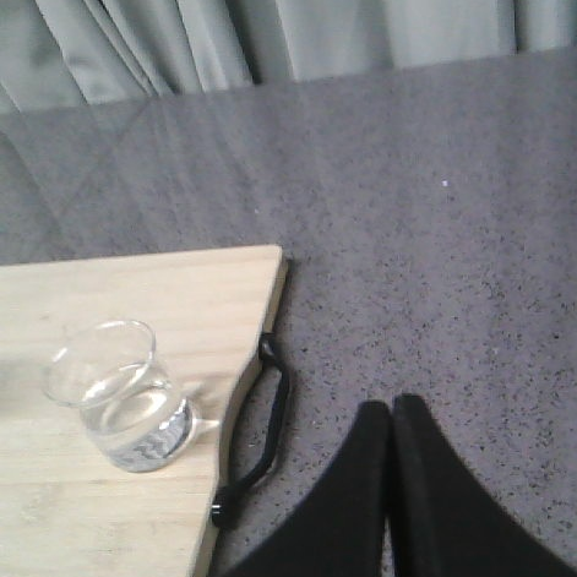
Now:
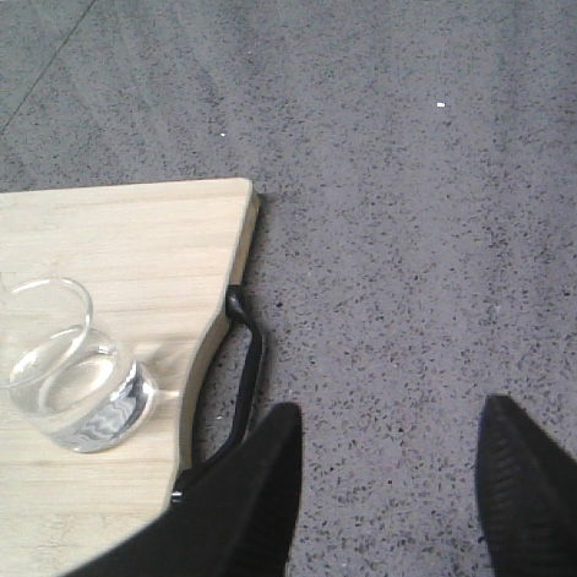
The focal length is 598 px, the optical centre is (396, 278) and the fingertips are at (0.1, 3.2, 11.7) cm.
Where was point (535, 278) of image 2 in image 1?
[529, 324]
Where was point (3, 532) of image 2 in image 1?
[65, 539]
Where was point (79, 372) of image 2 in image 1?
[136, 402]
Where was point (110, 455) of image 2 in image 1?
[159, 474]
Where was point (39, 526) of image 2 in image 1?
[97, 533]
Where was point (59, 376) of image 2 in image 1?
[120, 404]
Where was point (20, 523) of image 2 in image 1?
[80, 531]
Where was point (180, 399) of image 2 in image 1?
[220, 427]
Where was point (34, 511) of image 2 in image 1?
[93, 521]
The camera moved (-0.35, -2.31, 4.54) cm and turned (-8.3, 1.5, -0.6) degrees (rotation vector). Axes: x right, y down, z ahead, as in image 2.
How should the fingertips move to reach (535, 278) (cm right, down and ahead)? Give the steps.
Match in image 1: (529, 324)
Lens distortion: small
Without the rotation = (529, 324) rotated by (8.3, -1.5, 0.6) degrees = (513, 239)
Parallax in y = 239 - 278 = -39 px
Pixels from centre = 239 - 278 = -39 px
Depth = (focal length × move down - pixels from centre × move ahead) / parallax = (598 × (-2.31) - (-39) × 4.54) / (-39) = (-1381.38 - (-177.06)) / (-39) = -1204.32 / (-39) = 30.9 cm
Right of the camera = (x - centre x) × depth / focal length = (535 - 396) × 30.9 / 598 = 7.2 cm
Down from the camera = (y - centre y) × depth / focal length = (278 - 278) × 30.9 / 598 = 0.0 cm
From the fingertips = (right, down, depth) - fingertips = (7.2, 0.0, 30.9) - (0.1, 3.2, 11.7) = (7.1, -3.2, 19.2) cm
Would the fingertips close on that exact spot? no
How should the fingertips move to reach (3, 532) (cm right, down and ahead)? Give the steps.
Match in image 1: (65, 539)
Lens distortion: small
Without the rotation = (65, 539) rotated by (8.3, -1.5, 0.6) degrees = (59, 441)
Parallax in y = 441 - 532 = -91 px
Pixels from centre = 441 - 278 = 163 px
Depth = (focal length × move down - pixels from centre × move ahead) / parallax = (598 × (-2.31) - 163 × 4.54) / (-91) = (-1381.38 - 740.02) / (-91) = -2121.4 / (-91) = 23.3 cm
Right of the camera = (x - centre x) × depth / focal length = (3 - 396) × 23.3 / 598 = -15.3 cm
Down from the camera = (y - centre y) × depth / focal length = (532 - 278) × 23.3 / 598 = 9.9 cm
From the fingertips = (right, down, depth) - fingertips = (-15.3, 9.9, 23.3) - (0.1, 3.2, 11.7) = (-15.4, 6.7, 11.6) cm
Would the fingertips close on that exact spot? no
